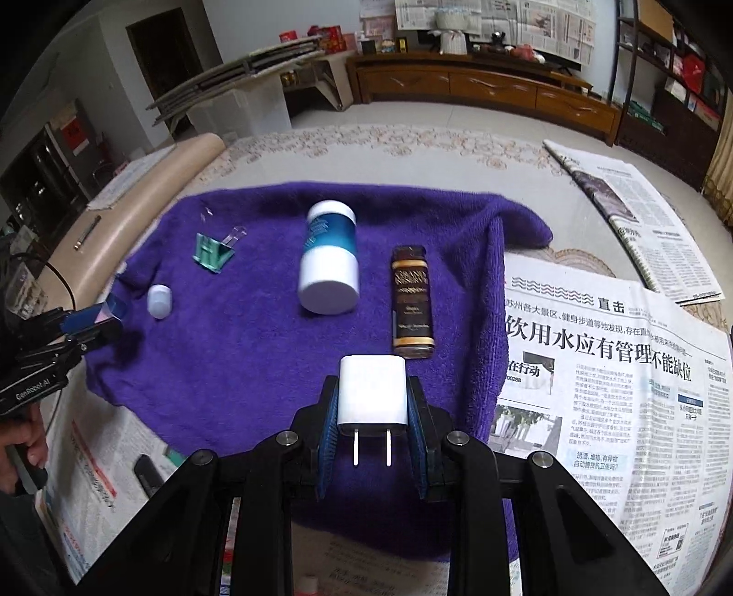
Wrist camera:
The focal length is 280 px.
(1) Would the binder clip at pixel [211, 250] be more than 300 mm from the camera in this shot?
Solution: nope
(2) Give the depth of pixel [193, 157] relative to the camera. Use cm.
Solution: 36.3
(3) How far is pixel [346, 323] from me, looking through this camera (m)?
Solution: 0.173
